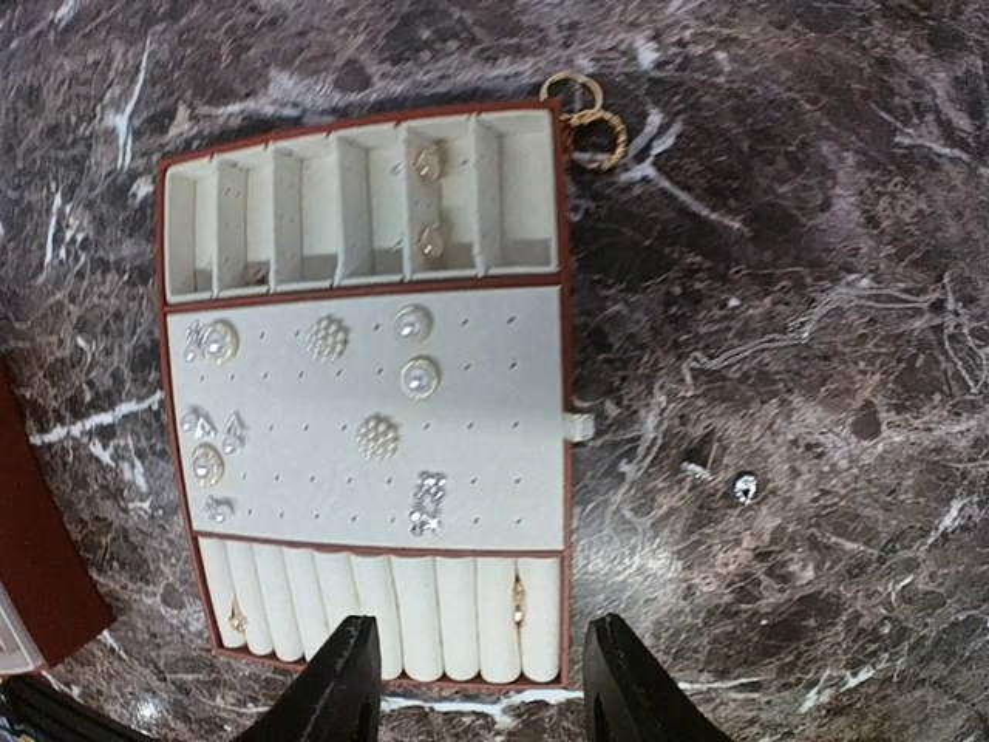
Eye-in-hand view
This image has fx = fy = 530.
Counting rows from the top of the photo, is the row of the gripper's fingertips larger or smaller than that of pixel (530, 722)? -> The row number is smaller for the gripper's fingertips.
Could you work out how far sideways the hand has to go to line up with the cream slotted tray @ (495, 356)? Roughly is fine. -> It's 4 mm to the right.
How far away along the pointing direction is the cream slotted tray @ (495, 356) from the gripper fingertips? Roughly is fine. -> Close to 90 mm.
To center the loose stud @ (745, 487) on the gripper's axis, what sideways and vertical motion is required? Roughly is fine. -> It's 101 mm to the right and 31 mm down.
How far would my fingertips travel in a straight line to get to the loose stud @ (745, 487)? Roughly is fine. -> 134 mm away.
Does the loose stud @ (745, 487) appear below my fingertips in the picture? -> No.
